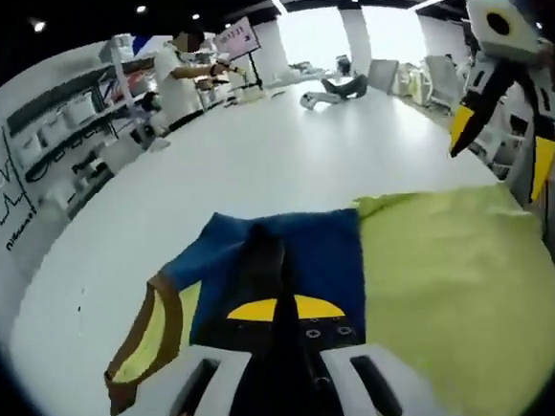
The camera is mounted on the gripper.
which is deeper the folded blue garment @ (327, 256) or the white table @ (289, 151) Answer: the white table
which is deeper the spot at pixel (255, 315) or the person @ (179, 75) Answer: the person @ (179, 75)
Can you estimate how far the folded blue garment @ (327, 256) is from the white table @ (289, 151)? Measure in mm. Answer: 235 mm
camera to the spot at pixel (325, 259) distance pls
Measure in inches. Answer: 6.0 in
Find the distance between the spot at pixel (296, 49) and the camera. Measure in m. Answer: 3.956 m
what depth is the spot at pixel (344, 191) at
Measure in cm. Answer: 22.0 cm
